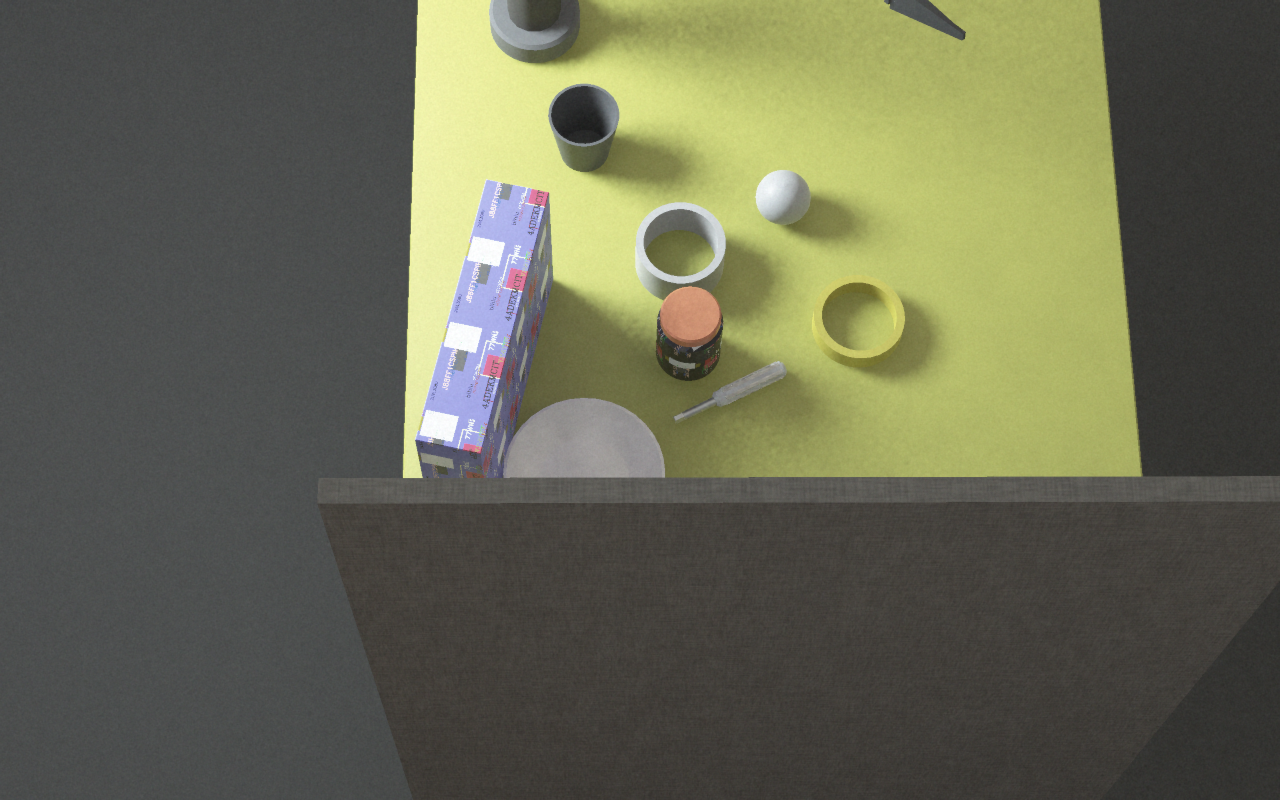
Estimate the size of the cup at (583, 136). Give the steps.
True size: about 9.0 cm
Endpoints: (583, 84), (583, 171)
Size in the image = 171 - 84 = 87 px
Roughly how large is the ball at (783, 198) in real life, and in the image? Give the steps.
True size: about 5.5 cm
Endpoints: (783, 170), (783, 224)
Size in the image = 224 - 170 = 54 px
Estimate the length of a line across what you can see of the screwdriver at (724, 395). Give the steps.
True size: about 12.4 cm
Endpoints: (674, 420), (784, 367)
Size in the image = sqrt((784 - 674)^2 + (420 - 367)^2) = 122 px
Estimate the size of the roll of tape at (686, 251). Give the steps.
True size: about 9.1 cm
Endpoints: (636, 251), (724, 251)
Size in the image = 724 - 636 = 88 px
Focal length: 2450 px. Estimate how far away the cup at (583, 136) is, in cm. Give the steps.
Depth = focal length * true size / size in the image = 2450 * 9.0 / 87 = 253.4 cm
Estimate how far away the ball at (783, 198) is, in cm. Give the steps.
Depth = focal length * true size / size in the image = 2450 * 5.5 / 54 = 249.5 cm
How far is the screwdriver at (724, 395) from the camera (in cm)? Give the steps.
Depth = focal length * true size / size in the image = 2450 * 12.4 / 122 = 249.0 cm
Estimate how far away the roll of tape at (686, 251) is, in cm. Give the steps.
Depth = focal length * true size / size in the image = 2450 * 9.1 / 88 = 253.4 cm
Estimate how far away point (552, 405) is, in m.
2.440
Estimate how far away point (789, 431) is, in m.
2.459
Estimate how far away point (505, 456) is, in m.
2.426
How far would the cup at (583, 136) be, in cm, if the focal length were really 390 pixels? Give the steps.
Depth = focal length * true size / size in the image = 390 * 9.0 / 87 = 40.3 cm
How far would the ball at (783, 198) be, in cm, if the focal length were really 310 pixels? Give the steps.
Depth = focal length * true size / size in the image = 310 * 5.5 / 54 = 31.6 cm
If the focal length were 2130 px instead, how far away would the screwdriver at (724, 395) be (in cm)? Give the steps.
Depth = focal length * true size / size in the image = 2130 * 12.4 / 122 = 216.5 cm
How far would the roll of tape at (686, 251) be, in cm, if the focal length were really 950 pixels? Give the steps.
Depth = focal length * true size / size in the image = 950 * 9.1 / 88 = 98.2 cm
